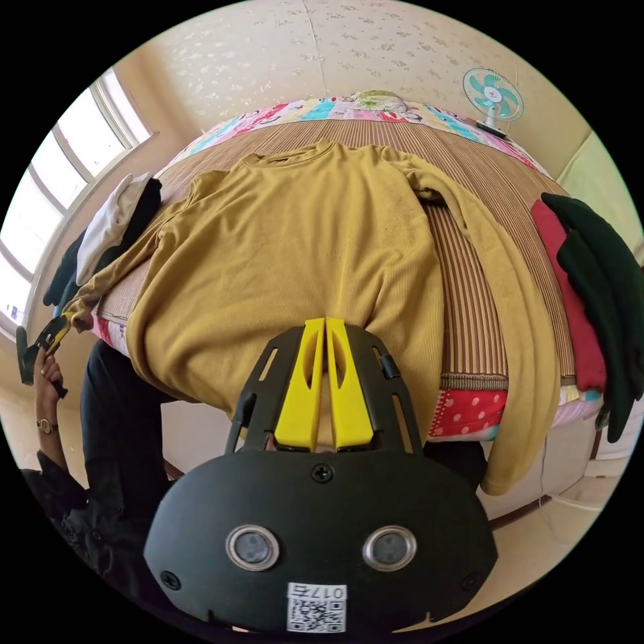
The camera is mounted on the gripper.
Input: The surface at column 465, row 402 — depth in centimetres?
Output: 16.8
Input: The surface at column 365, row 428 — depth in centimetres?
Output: 6.2
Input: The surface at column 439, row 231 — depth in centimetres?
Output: 24.1
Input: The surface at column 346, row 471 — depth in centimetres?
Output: 4.4
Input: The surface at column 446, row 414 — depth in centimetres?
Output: 17.3
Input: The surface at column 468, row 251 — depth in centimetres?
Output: 22.3
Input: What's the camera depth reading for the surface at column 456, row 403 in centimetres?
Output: 17.1
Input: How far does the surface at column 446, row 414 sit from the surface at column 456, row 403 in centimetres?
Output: 1.7
